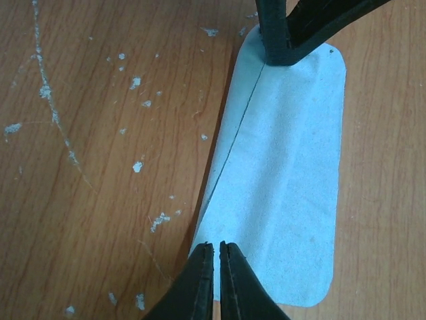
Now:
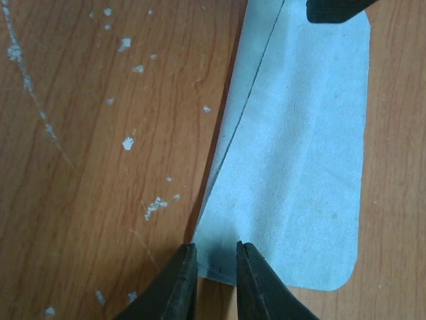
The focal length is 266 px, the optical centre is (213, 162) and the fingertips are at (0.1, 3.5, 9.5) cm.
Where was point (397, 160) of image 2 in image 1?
[371, 180]
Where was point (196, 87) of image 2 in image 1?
[195, 118]
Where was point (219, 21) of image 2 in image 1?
[215, 61]
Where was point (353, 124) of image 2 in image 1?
[329, 157]
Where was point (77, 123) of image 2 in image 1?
[95, 150]
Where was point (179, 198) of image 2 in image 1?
[180, 213]
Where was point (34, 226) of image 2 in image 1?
[58, 237]
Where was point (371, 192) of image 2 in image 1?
[348, 208]
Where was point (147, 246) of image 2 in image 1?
[153, 254]
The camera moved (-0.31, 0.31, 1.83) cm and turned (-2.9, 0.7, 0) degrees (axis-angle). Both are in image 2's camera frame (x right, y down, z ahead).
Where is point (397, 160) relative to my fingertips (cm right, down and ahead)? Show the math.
Same point in image 1: (371, 180)
Lens distortion: small
Corrected for the turn = (371, 180) rotated by (2.9, -0.7, 0) degrees = (366, 166)
Parallax in x = 366 - 397 = -31 px
Pixels from centre = 366 - 213 = 153 px
Depth = (focal length * move right - pixels from centre * move ahead) / parallax = (266 * (-0.31) - 153 * 1.83) / (-31) = (-82.46 - 279.99) / (-31) = -362.45 / (-31) = 11.7 cm
Right of the camera = (x - centre x) * depth / focal length = (397 - 213) * 11.7 / 266 = 8.1 cm
Down from the camera = (y - centre y) * depth / focal length = (160 - 162) * 11.7 / 266 = -0.1 cm
From the fingertips = (right, down, depth) - fingertips = (8.1, -0.1, 11.7) - (0.1, 3.5, 9.5) = (8.0, -3.6, 2.2) cm
Would the fingertips close on that exact spot? no
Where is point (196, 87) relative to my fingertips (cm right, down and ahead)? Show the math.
Same point in image 1: (195, 118)
Lens distortion: small
Corrected for the turn = (195, 118) rotated by (2.9, -0.7, 0) degrees = (192, 104)
Parallax in y = 104 - 87 = 17 px
Pixels from centre = 104 - 162 = -58 px
Depth = (focal length * move down - pixels from centre * move ahead) / parallax = (266 * 0.31 - (-58) * 1.83) / 17 = (82.46 - (-106.14)) / 17 = 188.6 / 17 = 11.1 cm
Right of the camera = (x - centre x) * depth / focal length = (196 - 213) * 11.1 / 266 = -0.7 cm
Down from the camera = (y - centre y) * depth / focal length = (87 - 162) * 11.1 / 266 = -3.1 cm
From the fingertips = (right, down, depth) - fingertips = (-0.7, -3.1, 11.1) - (0.1, 3.5, 9.5) = (-0.8, -6.6, 1.6) cm
Would the fingertips close on that exact spot? no
